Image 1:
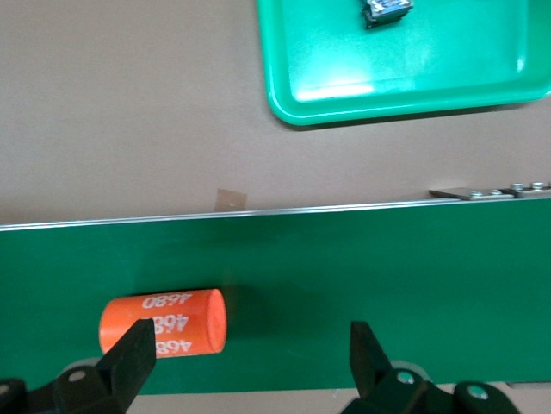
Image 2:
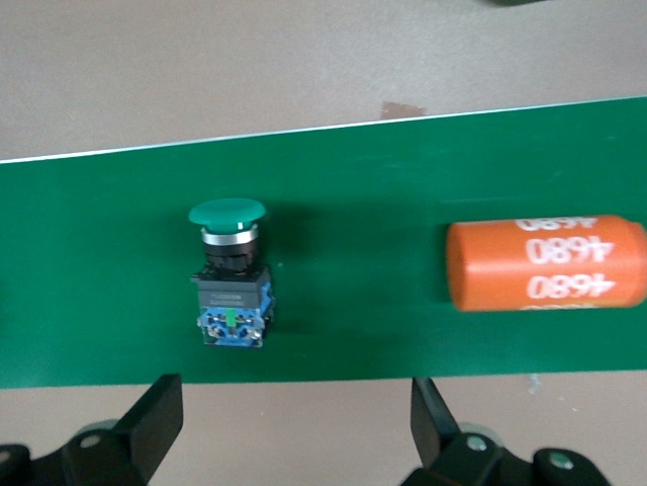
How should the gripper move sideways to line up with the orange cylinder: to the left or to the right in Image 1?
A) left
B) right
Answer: A
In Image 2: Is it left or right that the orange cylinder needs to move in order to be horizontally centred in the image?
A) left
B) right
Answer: A
